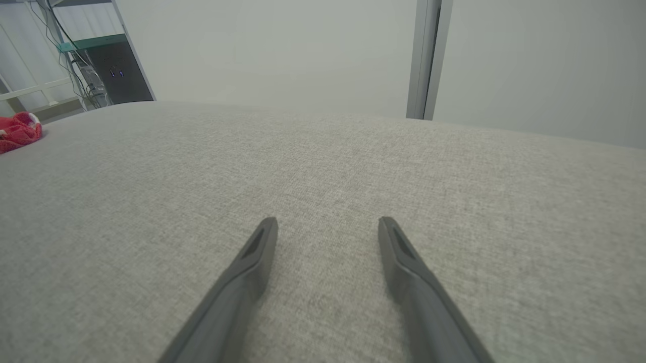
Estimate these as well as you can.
Along the camera's viewing axis, the grey post located at (426, 58) is forty-eight centimetres out.
Ranking point (474, 21) and the dark equipment rack located at (106, 70) by depth, the farther comes out as the dark equipment rack located at (106, 70).
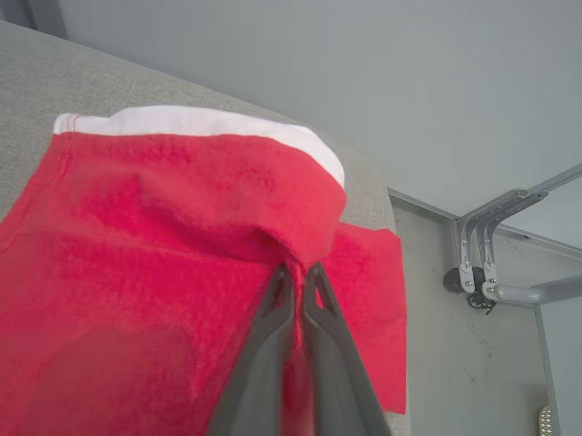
Along the camera's viewing axis, the floor located at (450, 339) is seventy-one centimetres out.
Ranking point (245, 65) and point (159, 296) by depth, the farther comes out as point (245, 65).
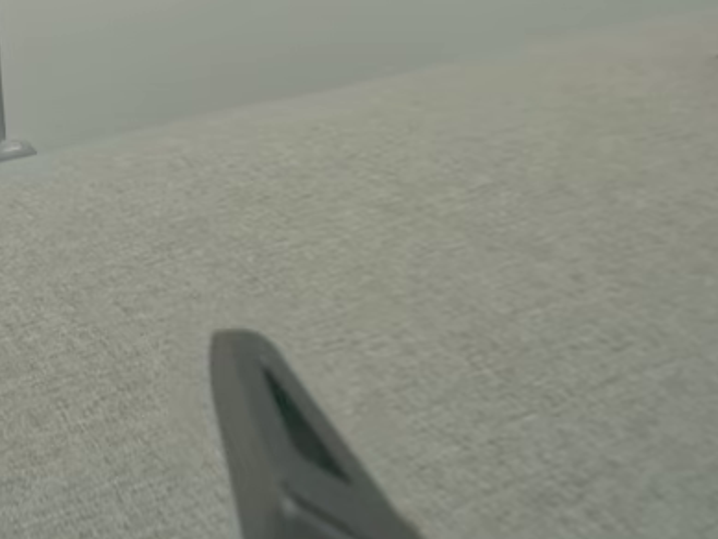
Along the camera's viewing axis, point (87, 427) is twenty-one centimetres out.
Ranking point (650, 185) and point (584, 416) by depth, the farther comes out as point (650, 185).
